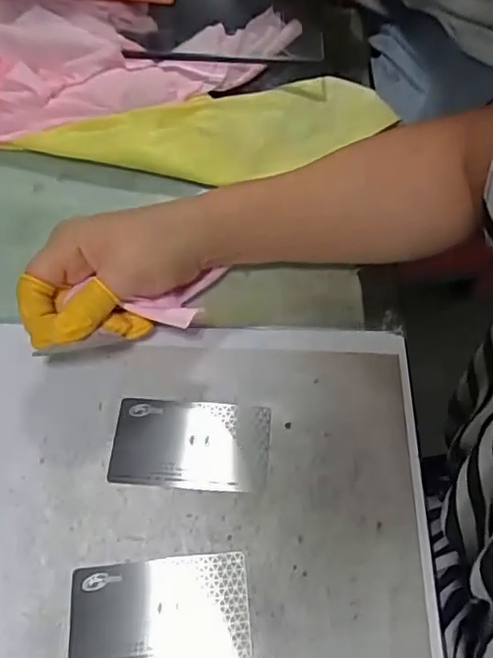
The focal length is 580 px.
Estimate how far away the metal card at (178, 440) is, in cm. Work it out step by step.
Edge pixels: (113, 440), (268, 453)
Real span ≈ 8.9 cm
Span in pixels = √((268 - 113)² + (453 - 440)²) = 156 px
Distance from the camera = focal length × real span / span in pixels = 580 × 8.9 / 156 = 33.1 cm
